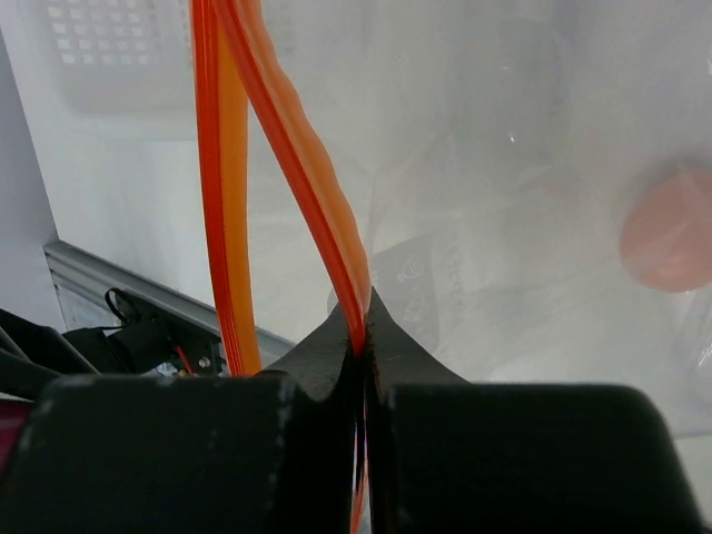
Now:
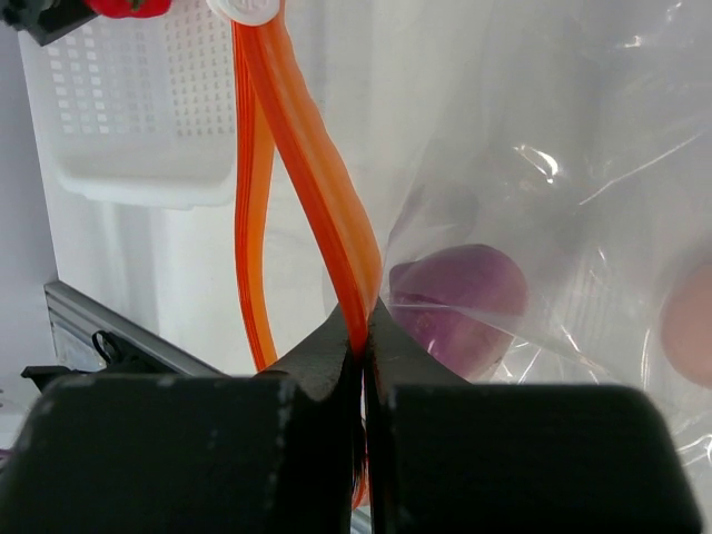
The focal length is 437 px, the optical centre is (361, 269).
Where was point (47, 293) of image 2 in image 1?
[47, 254]
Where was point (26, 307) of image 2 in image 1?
[27, 270]
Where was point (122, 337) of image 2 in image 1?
[138, 296]
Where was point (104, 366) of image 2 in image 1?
[118, 326]
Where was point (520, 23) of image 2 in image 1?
out of view
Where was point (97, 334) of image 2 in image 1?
[110, 292]
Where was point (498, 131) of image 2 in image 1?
[594, 32]
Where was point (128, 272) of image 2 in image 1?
[139, 225]
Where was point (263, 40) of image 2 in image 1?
moved
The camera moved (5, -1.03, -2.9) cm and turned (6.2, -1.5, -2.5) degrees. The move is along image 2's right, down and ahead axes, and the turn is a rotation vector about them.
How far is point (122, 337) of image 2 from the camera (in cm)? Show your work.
Same point in image 1: (138, 296)
Lens distortion: small
With the camera's turn undone = (138, 296) rotated by (-6.2, 1.5, 2.5) degrees = (148, 334)
Parallax in x = 148 - 122 = 26 px
Pixels from centre = 148 - 361 = -213 px
Depth = (focal length · move right - pixels from centre · move ahead) / parallax = (437 · 5 - (-213) · (-2.9)) / 26 = (2185 - 617.7) / 26 = 1567.3 / 26 = 60.3 cm
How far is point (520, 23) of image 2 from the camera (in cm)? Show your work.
Same point in image 1: out of view, so can't triangulate
Estimated depth ≈ 24.4 cm
